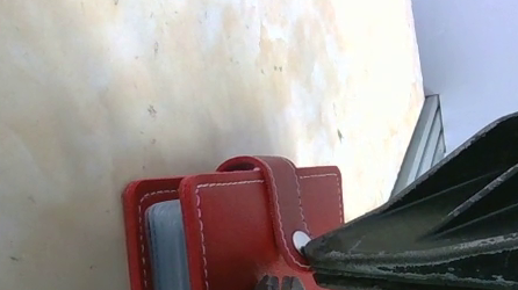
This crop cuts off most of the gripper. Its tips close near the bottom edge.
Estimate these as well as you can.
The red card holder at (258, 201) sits 14.4cm from the camera.
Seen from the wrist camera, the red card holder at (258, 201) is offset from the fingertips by 0.6cm left.
